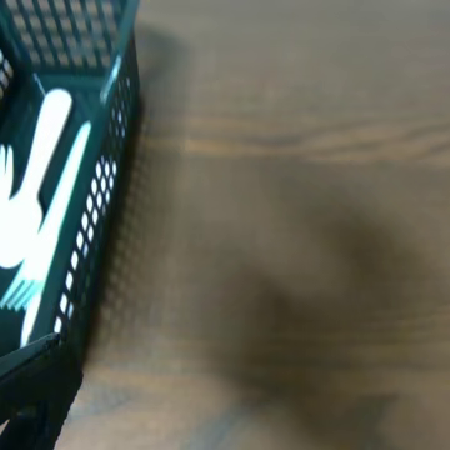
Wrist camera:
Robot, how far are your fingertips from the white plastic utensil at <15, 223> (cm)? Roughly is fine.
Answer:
approx. 25 cm
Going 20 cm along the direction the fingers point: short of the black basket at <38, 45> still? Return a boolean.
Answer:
true
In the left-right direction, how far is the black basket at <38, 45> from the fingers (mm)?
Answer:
left 192 mm
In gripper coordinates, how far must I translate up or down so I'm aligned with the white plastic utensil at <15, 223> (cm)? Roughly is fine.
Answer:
down 4 cm
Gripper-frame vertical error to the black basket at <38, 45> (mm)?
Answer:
up 67 mm
